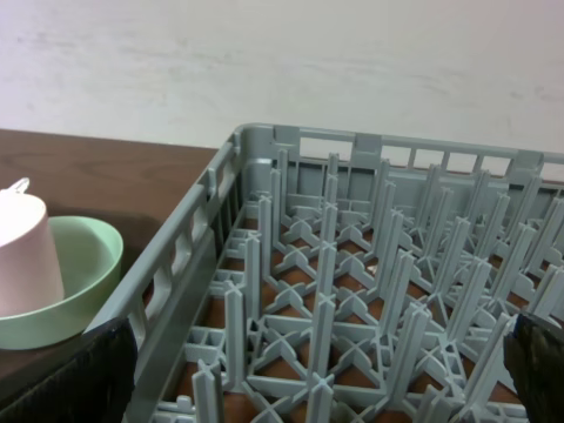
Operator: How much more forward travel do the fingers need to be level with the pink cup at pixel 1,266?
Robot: About 127 millimetres
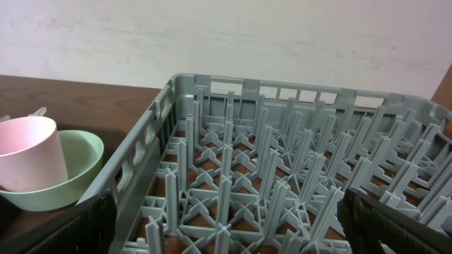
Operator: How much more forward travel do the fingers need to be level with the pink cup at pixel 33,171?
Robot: About 127 millimetres
